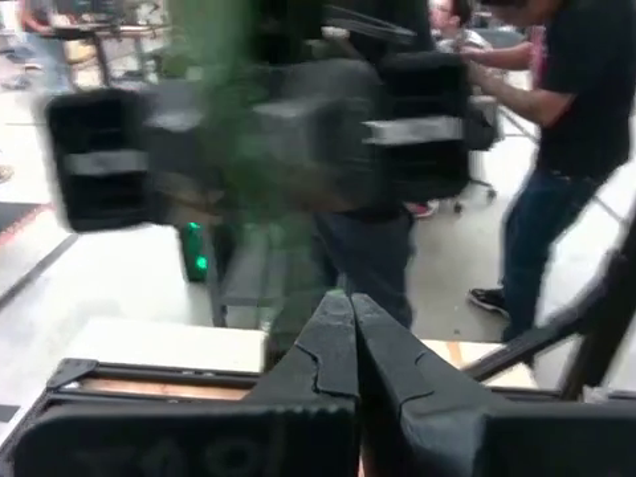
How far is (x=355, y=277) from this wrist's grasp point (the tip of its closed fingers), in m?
1.11

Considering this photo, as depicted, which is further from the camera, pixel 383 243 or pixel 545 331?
pixel 383 243

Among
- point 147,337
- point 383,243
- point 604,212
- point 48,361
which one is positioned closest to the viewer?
point 147,337

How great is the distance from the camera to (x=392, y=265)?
1.18 m

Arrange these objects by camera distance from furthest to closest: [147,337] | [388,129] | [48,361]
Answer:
1. [48,361]
2. [147,337]
3. [388,129]

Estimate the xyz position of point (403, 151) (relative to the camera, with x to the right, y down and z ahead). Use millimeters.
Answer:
(38, -39, 194)

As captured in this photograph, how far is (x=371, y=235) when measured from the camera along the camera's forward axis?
1112mm

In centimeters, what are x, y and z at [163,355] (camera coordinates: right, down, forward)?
(-25.4, 19.3, 69.9)

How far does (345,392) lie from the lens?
60 mm

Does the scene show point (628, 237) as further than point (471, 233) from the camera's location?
No

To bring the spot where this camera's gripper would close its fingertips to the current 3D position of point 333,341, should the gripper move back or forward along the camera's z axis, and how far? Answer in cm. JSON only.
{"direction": "back", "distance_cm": 3.2}

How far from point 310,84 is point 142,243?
271.0 cm

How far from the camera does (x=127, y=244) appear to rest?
8.628 ft

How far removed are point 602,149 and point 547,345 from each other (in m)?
1.03

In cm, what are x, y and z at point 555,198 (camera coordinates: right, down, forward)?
(75.3, -12.8, 136.0)

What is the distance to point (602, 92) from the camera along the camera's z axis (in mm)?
1179

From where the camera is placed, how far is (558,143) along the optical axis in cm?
129.0

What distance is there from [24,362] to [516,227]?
6.738 feet

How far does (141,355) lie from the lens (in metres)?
0.70

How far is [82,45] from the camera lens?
15.966 feet

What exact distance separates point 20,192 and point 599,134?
3.64 m

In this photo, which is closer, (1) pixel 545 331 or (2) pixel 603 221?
(1) pixel 545 331

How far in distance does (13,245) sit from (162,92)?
304.0 cm

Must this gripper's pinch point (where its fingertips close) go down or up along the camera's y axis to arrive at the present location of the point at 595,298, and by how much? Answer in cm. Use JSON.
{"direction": "down", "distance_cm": 4.5}

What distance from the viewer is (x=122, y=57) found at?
16.502 feet

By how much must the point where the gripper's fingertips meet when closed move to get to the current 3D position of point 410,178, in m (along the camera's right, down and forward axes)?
(0.033, -0.047, 0.086)

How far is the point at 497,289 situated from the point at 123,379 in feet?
6.07
